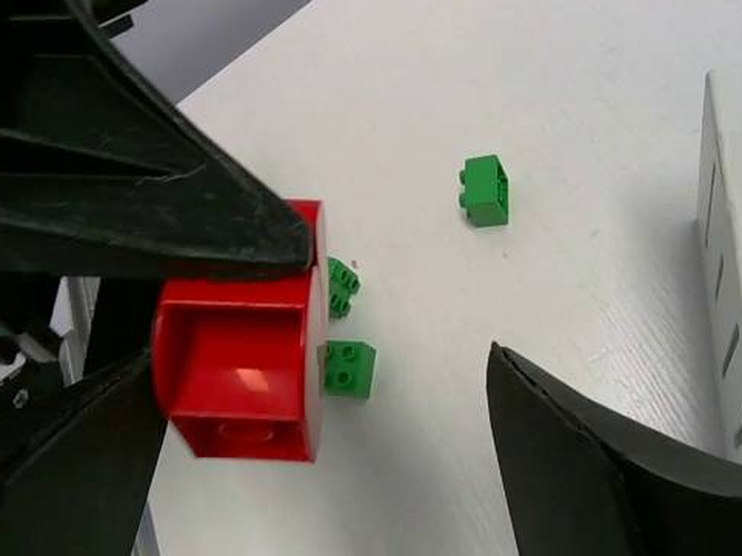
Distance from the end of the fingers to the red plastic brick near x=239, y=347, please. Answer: 2.6 cm, roughly.
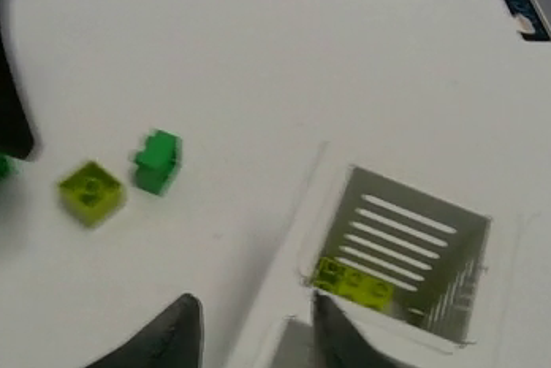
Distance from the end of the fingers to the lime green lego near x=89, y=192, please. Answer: 30.2 cm, roughly.
